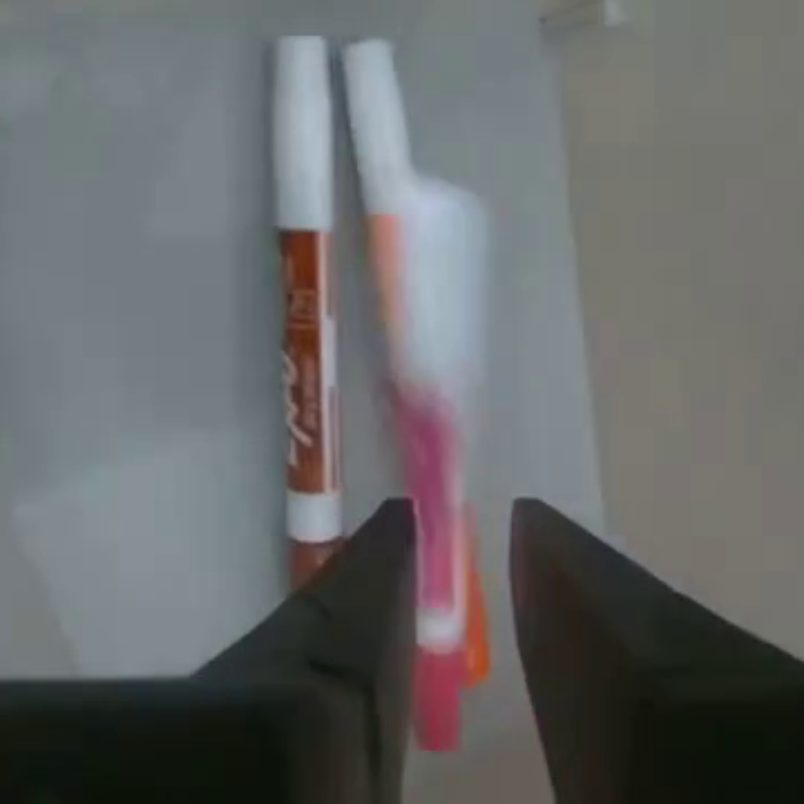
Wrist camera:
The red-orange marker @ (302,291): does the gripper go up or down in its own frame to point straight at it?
up
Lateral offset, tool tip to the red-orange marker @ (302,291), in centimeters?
2.8 cm left
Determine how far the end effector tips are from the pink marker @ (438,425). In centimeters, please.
4.8 cm
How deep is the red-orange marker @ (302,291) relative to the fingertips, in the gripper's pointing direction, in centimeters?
3.6 cm
